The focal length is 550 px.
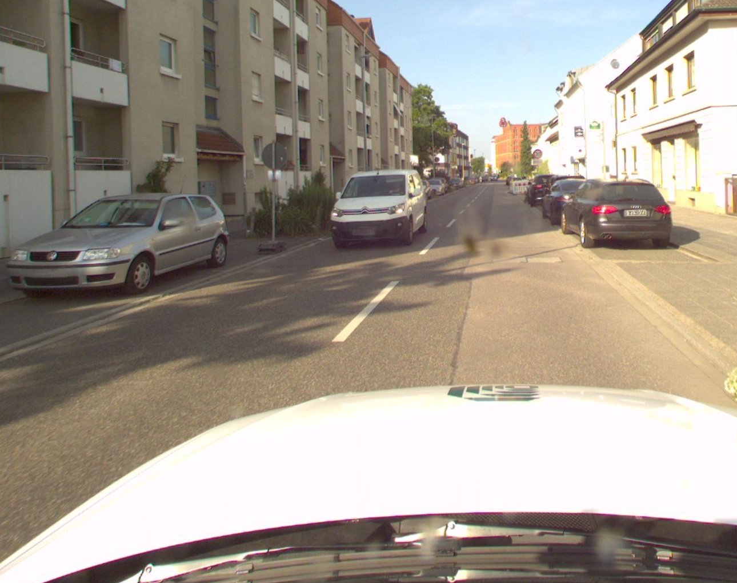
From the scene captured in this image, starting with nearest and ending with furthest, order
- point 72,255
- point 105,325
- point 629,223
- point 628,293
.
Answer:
point 628,293
point 105,325
point 72,255
point 629,223

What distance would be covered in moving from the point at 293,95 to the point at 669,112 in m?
18.9

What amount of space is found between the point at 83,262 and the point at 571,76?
162 ft

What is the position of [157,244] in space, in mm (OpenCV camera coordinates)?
(-3027, -763, 9157)

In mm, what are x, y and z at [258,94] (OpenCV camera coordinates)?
(-4842, -8796, 25425)

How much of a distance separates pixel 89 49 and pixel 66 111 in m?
3.66

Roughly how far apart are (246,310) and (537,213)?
16.4 metres

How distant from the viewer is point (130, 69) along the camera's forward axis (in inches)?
670

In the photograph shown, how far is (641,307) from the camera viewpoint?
6.07 m

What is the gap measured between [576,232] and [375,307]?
8.59 meters

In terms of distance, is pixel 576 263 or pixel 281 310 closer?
pixel 281 310

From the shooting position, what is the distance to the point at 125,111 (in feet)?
56.2

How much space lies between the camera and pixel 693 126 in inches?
699

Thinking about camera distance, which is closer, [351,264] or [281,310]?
[281,310]

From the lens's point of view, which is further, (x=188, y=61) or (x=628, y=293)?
(x=188, y=61)

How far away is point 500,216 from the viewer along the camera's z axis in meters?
19.6

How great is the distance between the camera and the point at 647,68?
23782 millimetres

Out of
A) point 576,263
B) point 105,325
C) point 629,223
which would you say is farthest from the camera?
point 629,223

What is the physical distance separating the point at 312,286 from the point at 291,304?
1.16 meters

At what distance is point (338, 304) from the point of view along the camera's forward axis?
7.18 meters

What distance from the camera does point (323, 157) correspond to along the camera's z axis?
34.6 meters

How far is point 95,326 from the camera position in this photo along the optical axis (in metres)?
7.35

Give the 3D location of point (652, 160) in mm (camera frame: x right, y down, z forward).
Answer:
(14002, -6053, 24664)
